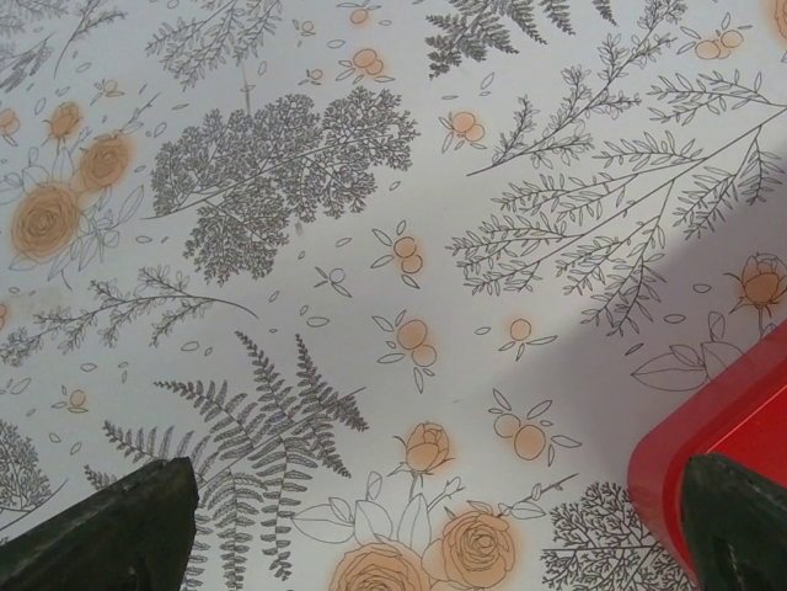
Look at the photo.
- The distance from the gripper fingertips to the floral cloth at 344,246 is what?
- 14.9 centimeters
